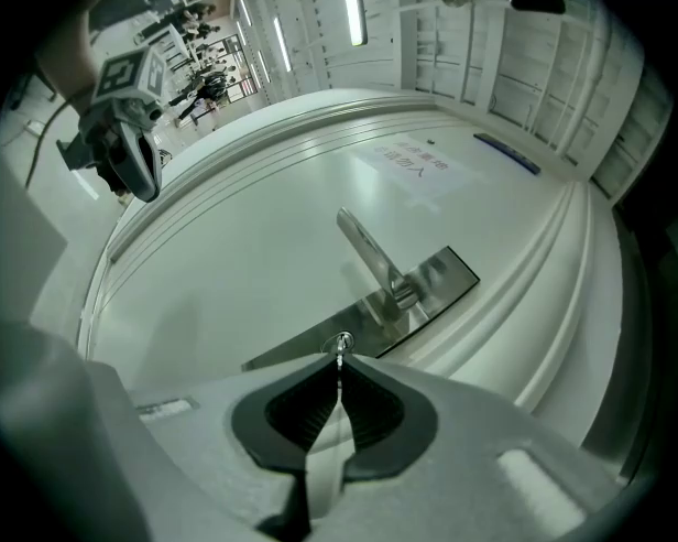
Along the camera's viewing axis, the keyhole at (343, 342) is 17.5 cm out.
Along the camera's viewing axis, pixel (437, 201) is 27.3 cm out.
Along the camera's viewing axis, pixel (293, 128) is 54.9 cm out.
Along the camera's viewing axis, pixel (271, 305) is 21.9 cm out.
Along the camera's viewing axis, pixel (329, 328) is 18.6 cm out.
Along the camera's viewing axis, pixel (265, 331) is 20.1 cm out.
